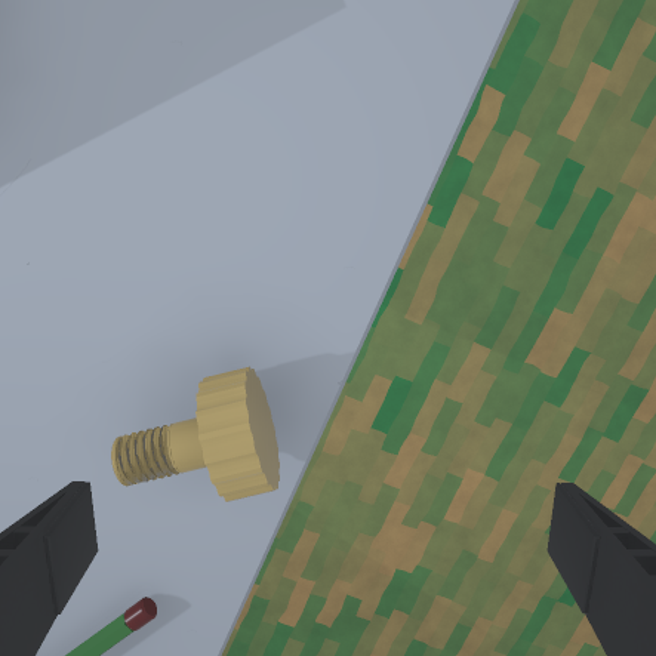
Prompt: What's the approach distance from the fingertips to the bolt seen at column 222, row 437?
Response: 6.8 cm

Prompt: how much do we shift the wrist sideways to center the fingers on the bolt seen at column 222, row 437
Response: left 3.6 cm

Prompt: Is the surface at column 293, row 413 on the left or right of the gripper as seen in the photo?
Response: left

